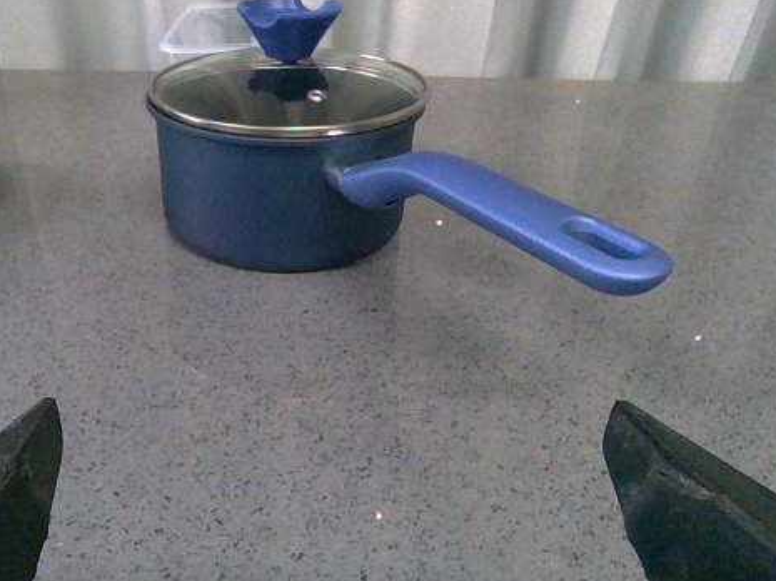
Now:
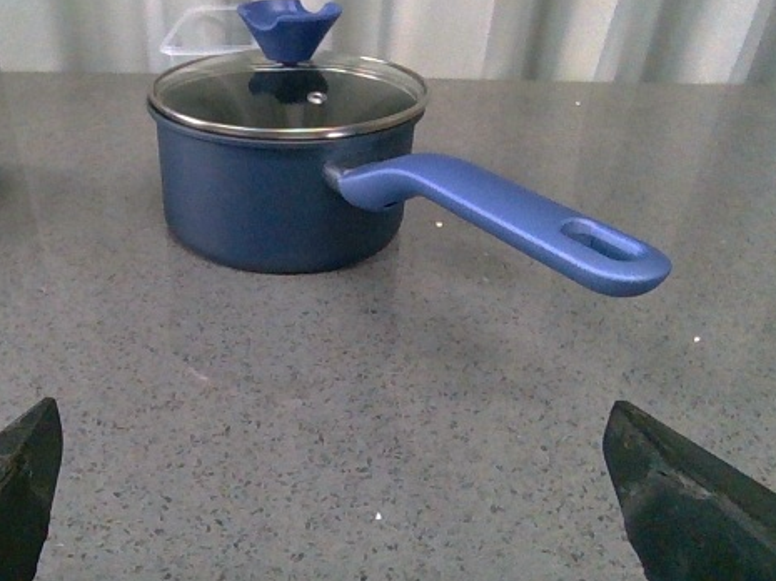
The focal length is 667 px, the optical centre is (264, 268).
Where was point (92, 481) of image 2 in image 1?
[91, 480]
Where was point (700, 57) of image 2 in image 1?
[700, 55]
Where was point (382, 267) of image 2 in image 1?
[382, 266]
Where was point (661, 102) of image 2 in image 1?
[661, 100]
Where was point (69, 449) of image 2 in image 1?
[68, 449]
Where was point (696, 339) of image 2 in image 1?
[697, 338]
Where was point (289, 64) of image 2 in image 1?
[289, 62]
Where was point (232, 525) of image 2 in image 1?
[232, 524]
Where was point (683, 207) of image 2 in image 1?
[683, 206]
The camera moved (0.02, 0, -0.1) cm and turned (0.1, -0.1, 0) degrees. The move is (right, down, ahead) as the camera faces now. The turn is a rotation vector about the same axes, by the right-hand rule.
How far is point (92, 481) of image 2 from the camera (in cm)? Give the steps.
Same point in image 1: (91, 480)
Lens distortion: small
Corrected for the turn = (91, 480) rotated by (-0.1, 0.1, 0) degrees = (92, 481)
Disparity in x = 92 - 92 = 0 px, too small to triangulate
Estimated depth ≈ 26.0 cm
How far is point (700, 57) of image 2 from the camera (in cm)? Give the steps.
Same point in image 1: (700, 55)
Lens distortion: small
Corrected for the turn = (700, 55) rotated by (-0.1, 0.1, 0) degrees = (701, 56)
Disparity in x = 701 - 700 = 1 px, too small to triangulate
Estimated depth ≈ 76.8 cm
